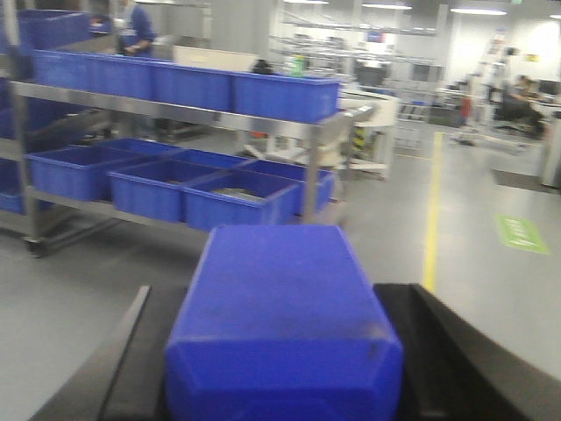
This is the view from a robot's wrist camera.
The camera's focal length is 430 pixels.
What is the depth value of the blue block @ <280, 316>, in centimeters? About 8.6 cm.
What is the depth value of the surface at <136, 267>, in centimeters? About 226.9 cm.
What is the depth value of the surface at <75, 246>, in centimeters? About 245.5 cm.
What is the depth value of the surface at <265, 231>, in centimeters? About 12.4 cm.
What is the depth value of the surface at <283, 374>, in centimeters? About 7.5 cm.
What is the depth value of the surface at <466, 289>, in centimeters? About 240.7 cm.
